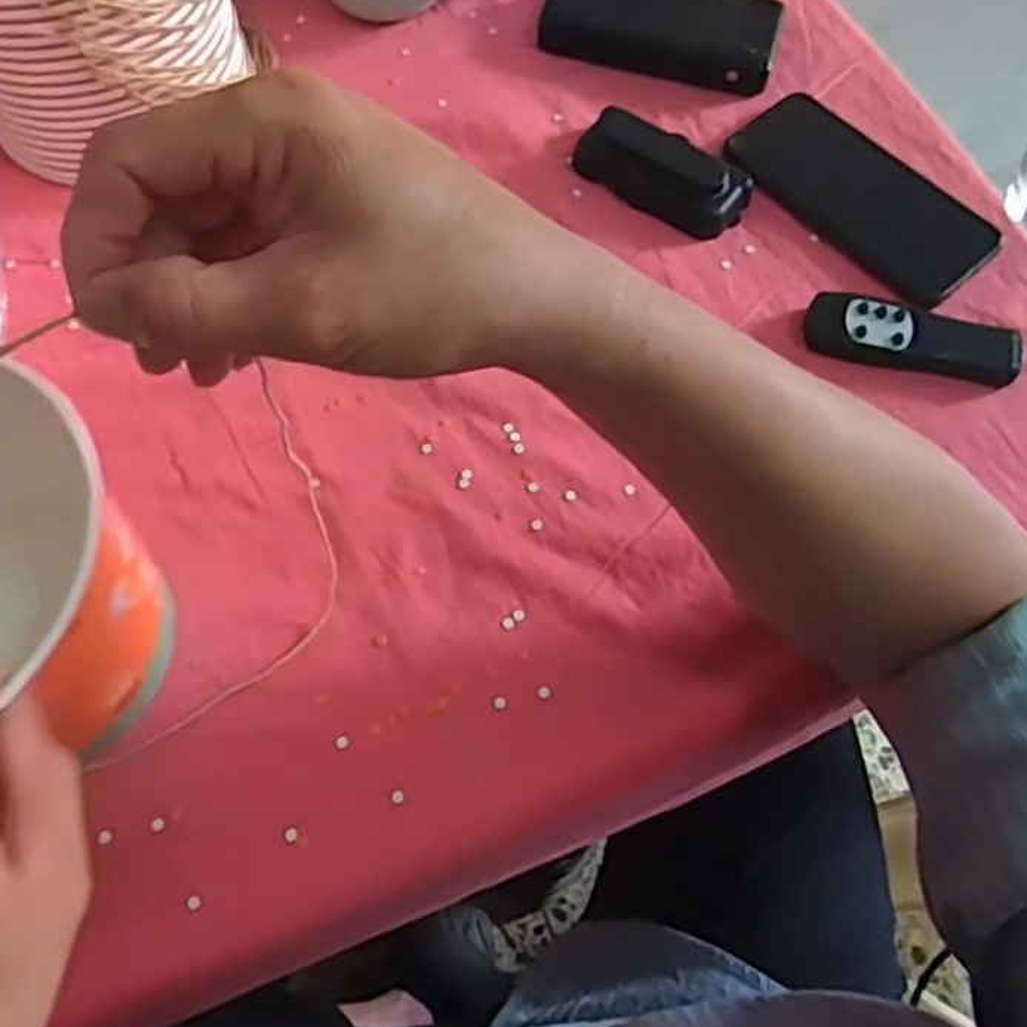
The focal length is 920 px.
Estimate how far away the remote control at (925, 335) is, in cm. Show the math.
Edges: (802, 318), (1024, 362)
Physical size parallel to the image plane: about 12.5 cm
Size in the image = sqrt((1024 - 802)^2 + (362 - 318)^2) = 226 px
Distance from the camera = focal length * physical size / size in the image = 920 * 12.5 / 226 = 50.9 cm
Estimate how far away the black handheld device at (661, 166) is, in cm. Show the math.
Edges: (581, 135), (742, 215)
Physical size parallel to the image plane: about 10.9 cm
Size in the image = sqrt((742 - 581)^2 + (215 - 135)^2) = 180 px
Distance from the camera = focal length * physical size / size in the image = 920 * 10.9 / 180 = 55.7 cm
